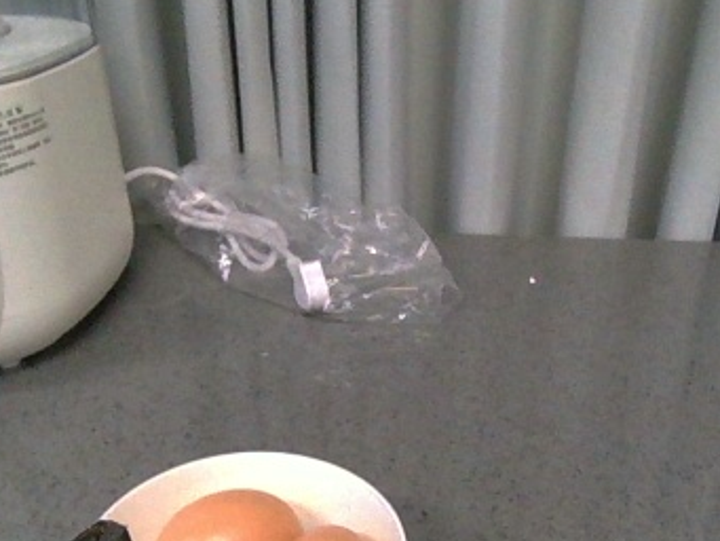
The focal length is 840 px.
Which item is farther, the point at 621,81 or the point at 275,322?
the point at 621,81

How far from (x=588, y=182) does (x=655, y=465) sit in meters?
0.328

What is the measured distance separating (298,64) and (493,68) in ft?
0.483

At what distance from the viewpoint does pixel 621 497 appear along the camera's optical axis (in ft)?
1.294

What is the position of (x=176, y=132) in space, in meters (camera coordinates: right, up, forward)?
(-0.149, 0.111, 0.707)

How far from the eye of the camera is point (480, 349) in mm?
529

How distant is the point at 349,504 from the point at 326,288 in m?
0.242

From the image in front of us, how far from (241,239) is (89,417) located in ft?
0.657

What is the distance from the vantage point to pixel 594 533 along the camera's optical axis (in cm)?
37.2

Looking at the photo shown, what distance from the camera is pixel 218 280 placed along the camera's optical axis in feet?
2.042

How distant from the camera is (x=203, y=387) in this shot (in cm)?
49.0

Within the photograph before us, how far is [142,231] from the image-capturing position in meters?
0.705

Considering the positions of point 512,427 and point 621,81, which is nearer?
point 512,427

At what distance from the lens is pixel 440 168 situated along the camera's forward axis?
71.7cm

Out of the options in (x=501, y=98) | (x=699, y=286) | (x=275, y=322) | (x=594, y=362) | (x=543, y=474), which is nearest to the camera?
(x=543, y=474)

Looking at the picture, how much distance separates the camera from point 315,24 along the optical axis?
2.115 feet

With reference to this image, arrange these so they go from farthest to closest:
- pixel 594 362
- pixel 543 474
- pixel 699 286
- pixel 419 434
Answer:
pixel 699 286
pixel 594 362
pixel 419 434
pixel 543 474

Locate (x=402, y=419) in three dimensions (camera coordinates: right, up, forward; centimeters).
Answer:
(2.4, -8.2, 45.9)

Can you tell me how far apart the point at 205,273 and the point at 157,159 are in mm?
126

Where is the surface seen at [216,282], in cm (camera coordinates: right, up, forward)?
(-10.4, -0.9, 61.9)

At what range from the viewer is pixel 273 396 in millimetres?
480

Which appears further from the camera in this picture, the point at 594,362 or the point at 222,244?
the point at 222,244

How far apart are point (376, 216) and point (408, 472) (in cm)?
22.8
